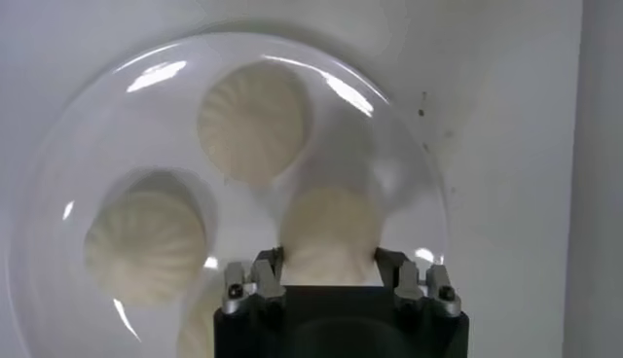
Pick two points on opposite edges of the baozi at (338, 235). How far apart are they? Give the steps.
True size ≈ 7.3 cm
Edges: (280, 235), (380, 235)
Size in pixels = 380 - 280 = 100 px
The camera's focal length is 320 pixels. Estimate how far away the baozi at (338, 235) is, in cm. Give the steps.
Distance = focal length · true size / size in pixels = 320 · 7.3 / 100 = 23.4 cm
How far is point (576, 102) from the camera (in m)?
0.296
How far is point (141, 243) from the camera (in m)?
0.229
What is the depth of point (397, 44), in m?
0.275
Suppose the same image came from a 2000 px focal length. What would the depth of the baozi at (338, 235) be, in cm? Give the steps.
Distance = focal length · true size / size in pixels = 2000 · 7.3 / 100 = 146.0 cm
